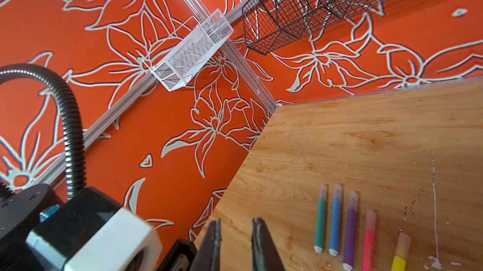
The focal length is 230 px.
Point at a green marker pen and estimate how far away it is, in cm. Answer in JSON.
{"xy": [319, 242], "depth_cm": 43.0}
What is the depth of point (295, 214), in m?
0.520
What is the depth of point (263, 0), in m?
0.638
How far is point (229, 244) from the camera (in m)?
0.077
